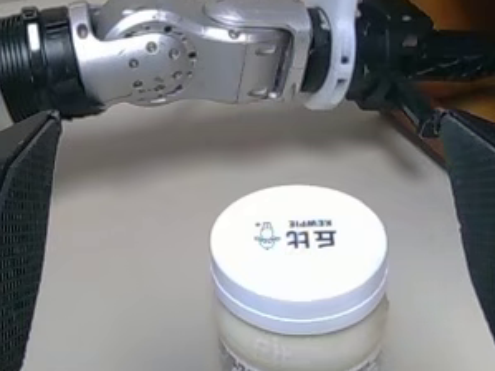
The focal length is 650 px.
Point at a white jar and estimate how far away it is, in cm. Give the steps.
Pixel: (298, 252)
Edges: (217, 303), (386, 303)
Span in the image = 386 − 217 = 169 px
Actual span ≈ 5.4 cm
Distance from the camera = focal length × actual span / span in the image = 650 × 5.4 / 169 = 20.8 cm
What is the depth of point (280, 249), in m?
0.215
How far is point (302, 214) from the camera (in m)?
0.229
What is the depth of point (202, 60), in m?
0.326
